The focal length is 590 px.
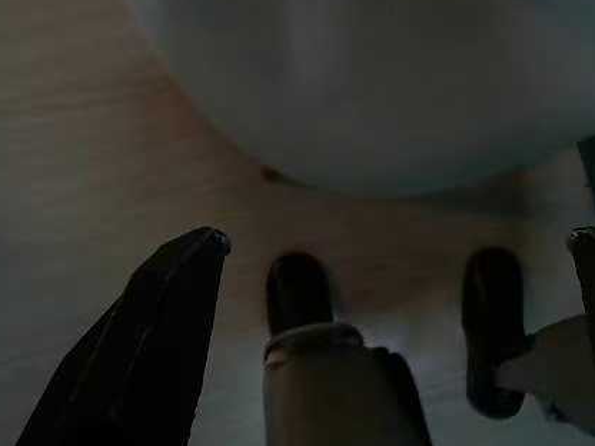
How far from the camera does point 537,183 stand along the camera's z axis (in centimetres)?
62.0

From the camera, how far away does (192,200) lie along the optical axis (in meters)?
0.622

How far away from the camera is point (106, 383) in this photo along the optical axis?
7.2cm

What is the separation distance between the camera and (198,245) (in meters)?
0.099

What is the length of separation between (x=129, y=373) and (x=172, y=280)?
0.016m

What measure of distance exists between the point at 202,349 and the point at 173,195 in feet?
1.764

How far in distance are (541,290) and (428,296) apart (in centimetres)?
12.5

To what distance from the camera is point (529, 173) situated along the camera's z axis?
621 millimetres

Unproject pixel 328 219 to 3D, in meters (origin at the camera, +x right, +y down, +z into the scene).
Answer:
(0.034, -0.004, 0.622)

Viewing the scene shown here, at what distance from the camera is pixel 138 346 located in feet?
0.250

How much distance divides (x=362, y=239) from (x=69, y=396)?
0.559 meters

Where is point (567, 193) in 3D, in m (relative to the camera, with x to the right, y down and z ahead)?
(0.299, -0.032, 0.619)

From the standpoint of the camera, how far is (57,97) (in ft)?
2.022

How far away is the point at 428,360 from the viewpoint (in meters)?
0.619

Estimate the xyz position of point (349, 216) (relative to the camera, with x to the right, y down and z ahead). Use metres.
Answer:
(0.056, -0.007, 0.621)

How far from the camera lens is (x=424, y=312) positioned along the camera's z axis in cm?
61.7

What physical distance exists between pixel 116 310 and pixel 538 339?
1.555 feet
